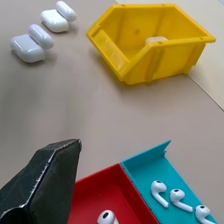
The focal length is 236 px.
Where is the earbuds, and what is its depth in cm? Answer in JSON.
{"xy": [177, 201], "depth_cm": 25.4}
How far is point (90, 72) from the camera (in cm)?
36.6
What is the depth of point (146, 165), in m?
0.278
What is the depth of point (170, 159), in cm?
29.4
